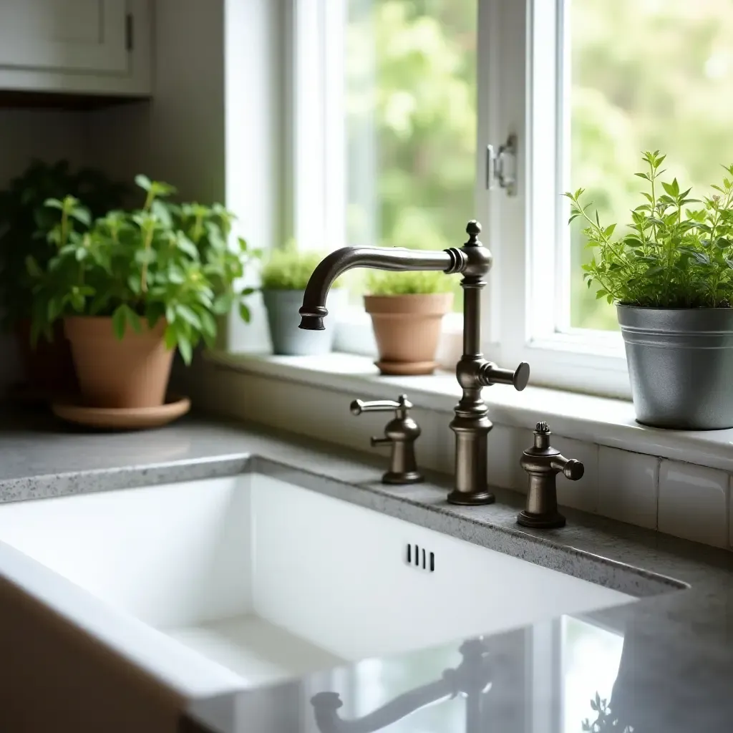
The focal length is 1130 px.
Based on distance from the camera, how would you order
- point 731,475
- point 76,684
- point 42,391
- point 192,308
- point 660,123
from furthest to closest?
1. point 42,391
2. point 192,308
3. point 660,123
4. point 731,475
5. point 76,684

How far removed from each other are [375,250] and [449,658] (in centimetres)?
57

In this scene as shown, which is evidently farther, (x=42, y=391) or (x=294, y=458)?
(x=42, y=391)

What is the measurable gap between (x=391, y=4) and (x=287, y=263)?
1.69 ft

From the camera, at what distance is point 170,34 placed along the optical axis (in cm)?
236

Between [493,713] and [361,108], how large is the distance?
1.58 m

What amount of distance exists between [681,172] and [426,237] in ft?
1.95

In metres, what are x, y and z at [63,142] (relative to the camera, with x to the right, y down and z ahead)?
(-0.71, -0.53, 2.65)

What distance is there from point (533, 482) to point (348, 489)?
0.35 m

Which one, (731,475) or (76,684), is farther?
(731,475)

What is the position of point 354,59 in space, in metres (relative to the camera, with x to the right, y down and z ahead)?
(-0.02, -0.60, 2.22)

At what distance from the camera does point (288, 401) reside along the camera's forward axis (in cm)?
209

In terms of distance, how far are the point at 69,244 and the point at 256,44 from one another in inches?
21.6

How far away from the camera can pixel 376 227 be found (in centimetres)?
218

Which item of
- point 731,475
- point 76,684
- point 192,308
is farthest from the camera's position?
point 192,308

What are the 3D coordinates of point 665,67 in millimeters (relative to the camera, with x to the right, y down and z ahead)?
(411, -411, 1556)

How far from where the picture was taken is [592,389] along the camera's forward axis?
1658mm

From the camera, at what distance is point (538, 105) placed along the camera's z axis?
1.72 meters

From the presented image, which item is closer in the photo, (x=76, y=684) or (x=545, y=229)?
(x=76, y=684)

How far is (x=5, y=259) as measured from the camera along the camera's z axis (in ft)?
7.91

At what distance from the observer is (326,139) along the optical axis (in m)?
2.30

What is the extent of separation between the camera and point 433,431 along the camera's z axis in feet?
5.65

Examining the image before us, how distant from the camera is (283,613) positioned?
1.78 meters
